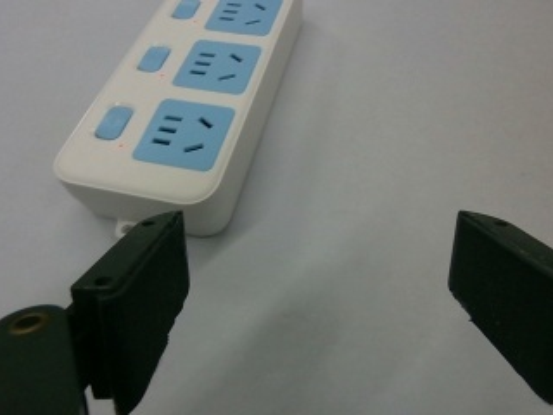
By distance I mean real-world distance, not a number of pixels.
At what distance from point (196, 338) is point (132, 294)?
0.256 feet

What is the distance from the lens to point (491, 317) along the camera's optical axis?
81mm

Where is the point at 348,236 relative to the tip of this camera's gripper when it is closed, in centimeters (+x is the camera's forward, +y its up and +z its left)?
(4.6, -0.6, -1.6)

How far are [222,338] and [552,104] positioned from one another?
0.659ft

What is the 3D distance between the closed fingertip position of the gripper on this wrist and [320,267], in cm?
4.3

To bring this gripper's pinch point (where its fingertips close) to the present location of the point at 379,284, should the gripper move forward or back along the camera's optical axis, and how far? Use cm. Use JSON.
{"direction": "forward", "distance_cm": 3.4}

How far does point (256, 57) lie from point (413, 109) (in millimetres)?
86

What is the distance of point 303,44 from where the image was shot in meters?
0.227

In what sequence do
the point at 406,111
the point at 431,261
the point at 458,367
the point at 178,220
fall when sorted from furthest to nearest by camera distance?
the point at 406,111, the point at 431,261, the point at 458,367, the point at 178,220

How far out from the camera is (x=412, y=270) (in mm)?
148

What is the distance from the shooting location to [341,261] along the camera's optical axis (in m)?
0.152

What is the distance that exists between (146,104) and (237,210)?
61mm

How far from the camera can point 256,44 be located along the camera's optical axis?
18.2 cm

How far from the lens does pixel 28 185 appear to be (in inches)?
7.16

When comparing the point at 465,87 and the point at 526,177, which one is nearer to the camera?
the point at 526,177

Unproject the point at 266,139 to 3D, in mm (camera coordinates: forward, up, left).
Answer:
(190, 35, 5)

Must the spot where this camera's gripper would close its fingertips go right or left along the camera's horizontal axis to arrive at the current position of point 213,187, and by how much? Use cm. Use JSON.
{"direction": "left", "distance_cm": 3.8}

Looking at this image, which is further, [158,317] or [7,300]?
[7,300]

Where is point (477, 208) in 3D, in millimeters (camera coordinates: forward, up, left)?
(161, 0, -88)

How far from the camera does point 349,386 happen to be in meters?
0.128

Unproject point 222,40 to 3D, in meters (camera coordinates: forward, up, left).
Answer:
(0.185, 0.082, 0.027)

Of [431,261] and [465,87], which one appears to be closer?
[431,261]

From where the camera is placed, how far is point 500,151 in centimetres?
17.6

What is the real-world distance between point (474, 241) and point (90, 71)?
22.7cm

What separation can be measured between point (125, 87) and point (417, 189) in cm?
14.1

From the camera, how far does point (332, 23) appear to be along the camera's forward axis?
0.237 meters

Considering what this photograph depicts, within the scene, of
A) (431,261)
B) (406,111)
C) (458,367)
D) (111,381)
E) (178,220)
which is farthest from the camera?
(406,111)
